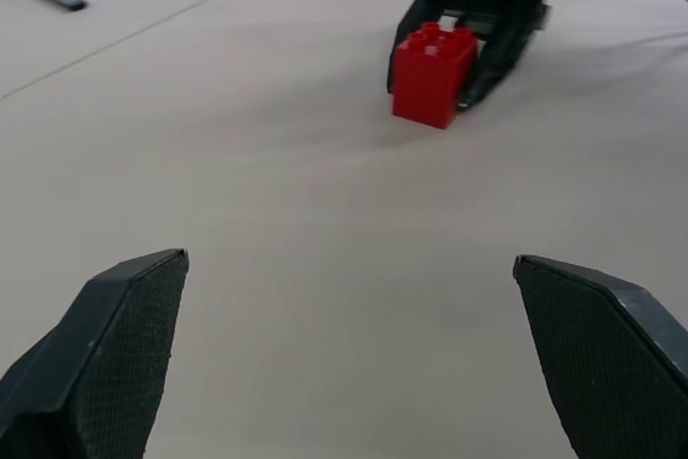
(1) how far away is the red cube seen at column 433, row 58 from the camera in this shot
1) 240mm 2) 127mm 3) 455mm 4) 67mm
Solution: 1) 240mm
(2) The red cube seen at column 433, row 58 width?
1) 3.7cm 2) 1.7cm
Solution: 1) 3.7cm
